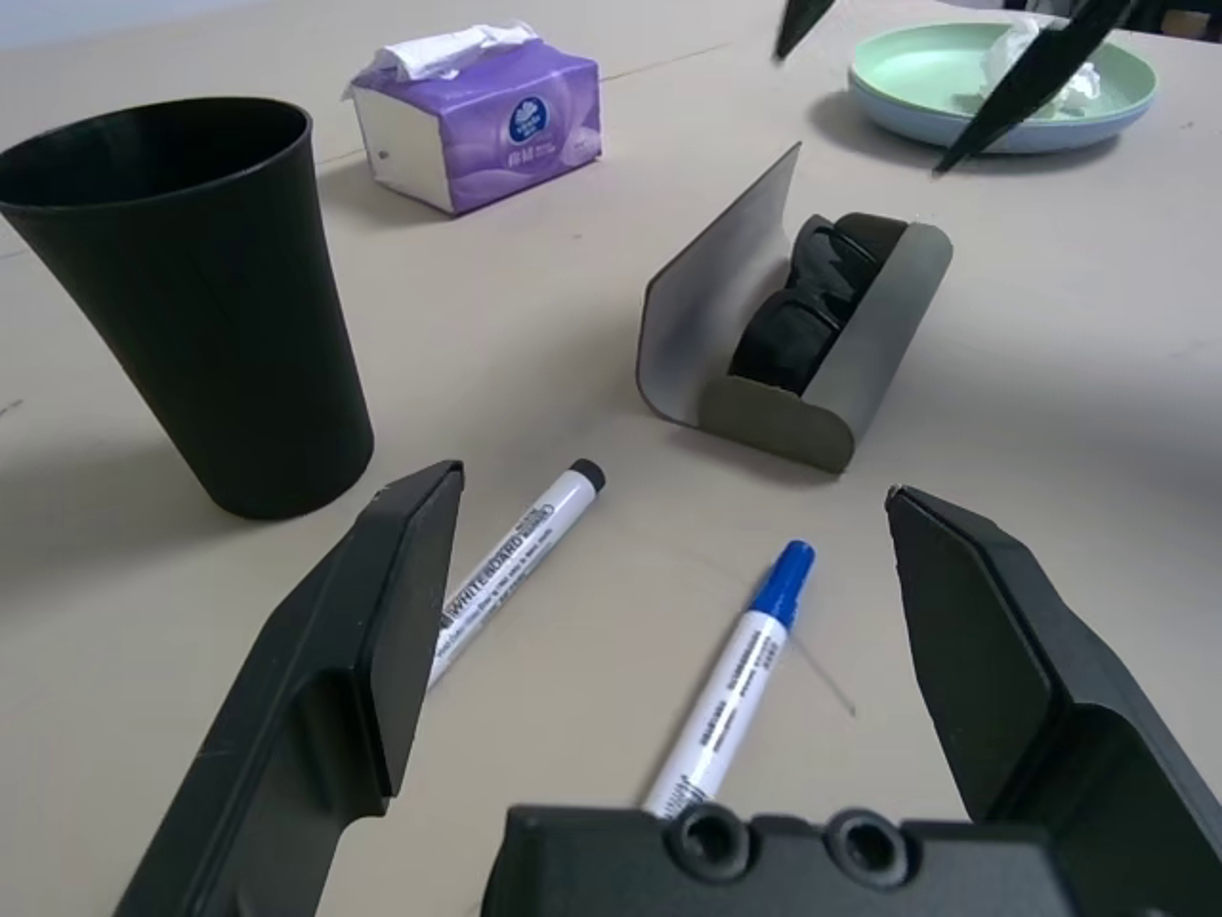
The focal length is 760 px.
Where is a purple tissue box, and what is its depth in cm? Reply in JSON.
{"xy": [487, 125], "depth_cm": 42.1}
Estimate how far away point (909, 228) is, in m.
0.348
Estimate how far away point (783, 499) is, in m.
0.264
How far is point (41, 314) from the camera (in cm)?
37.8
